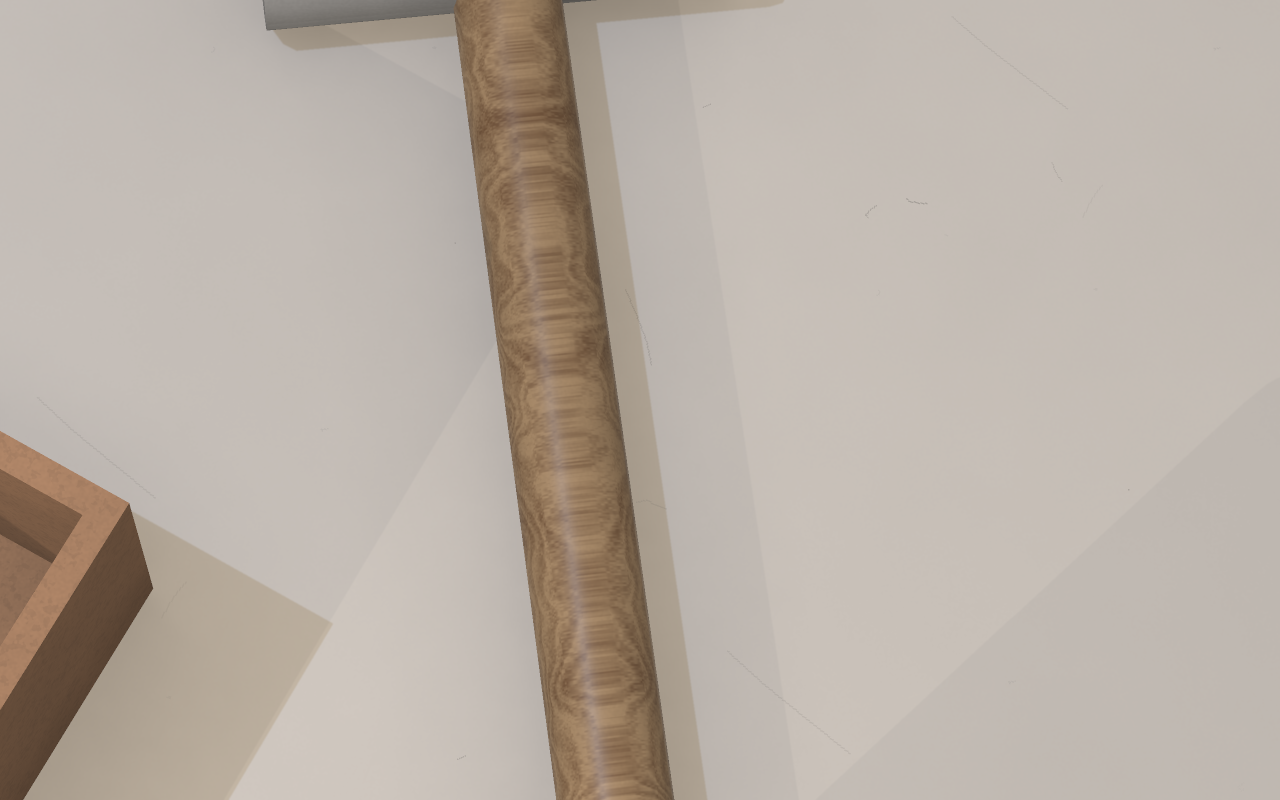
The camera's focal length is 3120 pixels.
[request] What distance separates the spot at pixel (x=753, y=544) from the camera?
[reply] About 69.5 cm
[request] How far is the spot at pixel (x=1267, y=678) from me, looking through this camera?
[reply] About 69.6 cm
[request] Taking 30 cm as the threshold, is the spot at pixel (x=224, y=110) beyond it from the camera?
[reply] Yep
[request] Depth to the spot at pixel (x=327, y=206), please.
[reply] About 70.8 cm
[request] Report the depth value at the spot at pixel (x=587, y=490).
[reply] About 66.9 cm
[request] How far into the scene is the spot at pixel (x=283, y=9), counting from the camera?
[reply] About 70.1 cm
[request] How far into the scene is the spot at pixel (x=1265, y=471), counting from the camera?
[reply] About 71.0 cm
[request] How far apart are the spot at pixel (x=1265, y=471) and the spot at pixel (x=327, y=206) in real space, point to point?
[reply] About 22.2 cm
